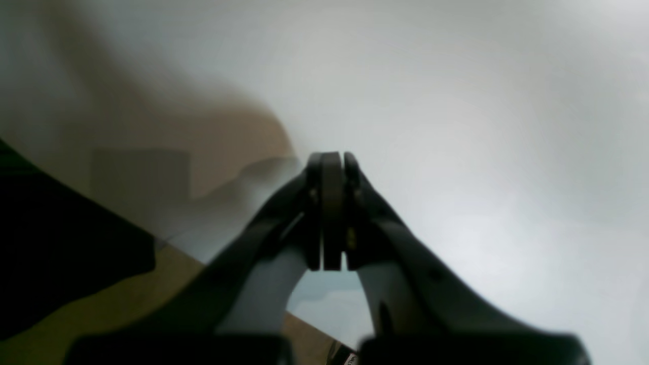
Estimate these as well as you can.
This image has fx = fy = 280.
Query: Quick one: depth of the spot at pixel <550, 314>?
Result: Close to 15.4 centimeters.
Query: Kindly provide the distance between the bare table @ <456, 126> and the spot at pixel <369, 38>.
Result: Around 6.6 centimeters, point to point.
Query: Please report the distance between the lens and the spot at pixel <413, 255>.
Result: Approximately 6.6 centimeters.
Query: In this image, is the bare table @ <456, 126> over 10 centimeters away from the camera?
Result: Yes
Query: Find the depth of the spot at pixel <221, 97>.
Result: Looks like 14.9 centimeters.
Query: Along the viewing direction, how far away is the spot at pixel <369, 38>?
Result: I'd say 14.6 centimeters.
